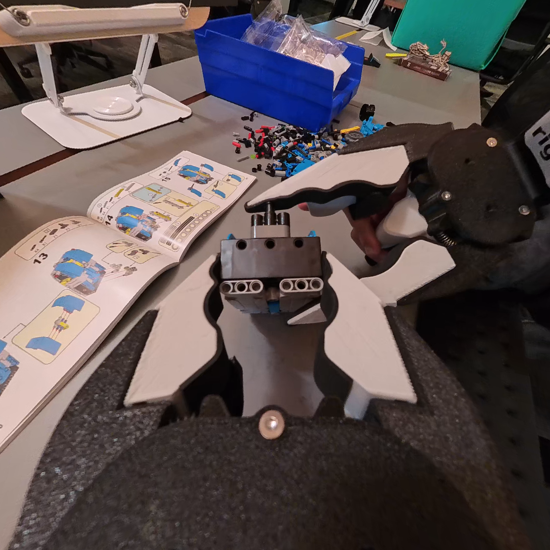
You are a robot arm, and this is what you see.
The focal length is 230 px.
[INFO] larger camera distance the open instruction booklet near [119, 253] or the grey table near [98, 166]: The grey table.
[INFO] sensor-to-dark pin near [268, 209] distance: 13.9 centimeters.
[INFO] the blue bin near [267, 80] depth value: 42.4 centimeters.
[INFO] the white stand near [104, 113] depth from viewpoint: 38.2 centimeters.
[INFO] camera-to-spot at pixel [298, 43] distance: 43.9 centimeters.
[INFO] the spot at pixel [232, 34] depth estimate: 50.3 centimeters.
